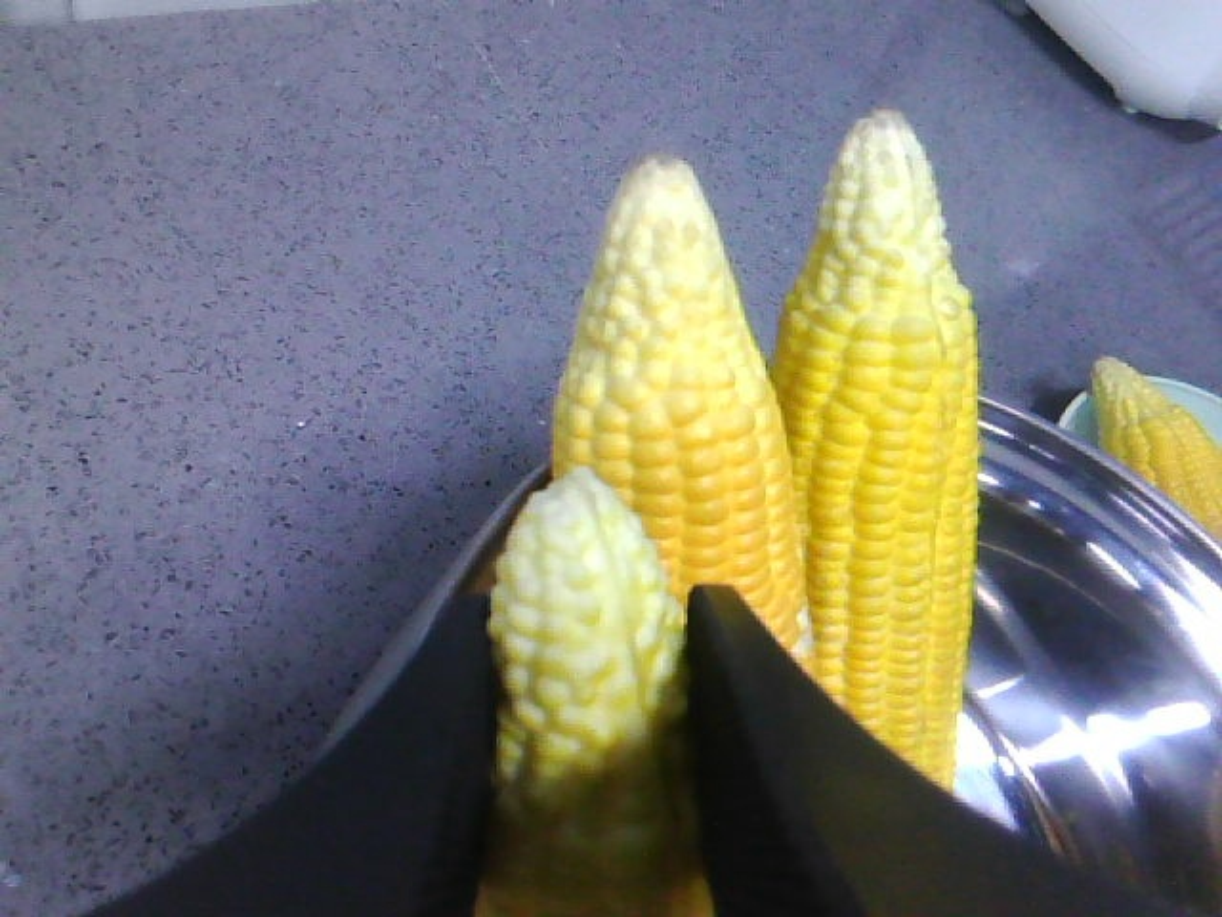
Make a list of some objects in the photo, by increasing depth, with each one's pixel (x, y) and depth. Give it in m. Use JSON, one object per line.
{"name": "shiny metal bowl", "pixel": [1091, 728], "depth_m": 0.259}
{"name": "light green bowl", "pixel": [1079, 417], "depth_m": 0.421}
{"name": "white plastic object", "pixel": [1161, 58], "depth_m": 0.599}

